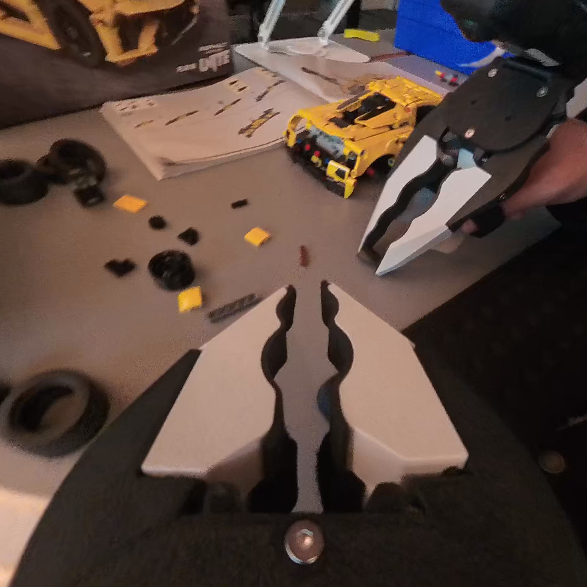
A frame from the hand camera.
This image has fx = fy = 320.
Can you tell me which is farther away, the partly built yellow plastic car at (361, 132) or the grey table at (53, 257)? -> partly built yellow plastic car
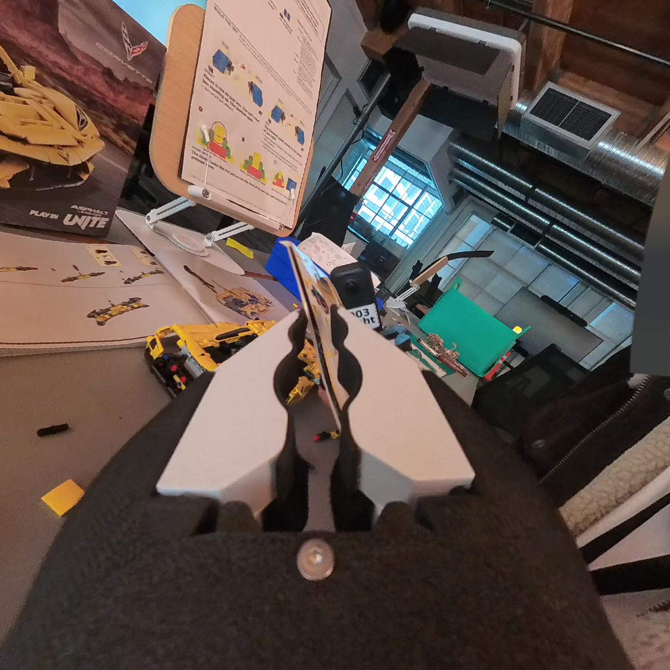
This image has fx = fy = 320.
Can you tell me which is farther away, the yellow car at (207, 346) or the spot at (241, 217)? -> spot at (241, 217)
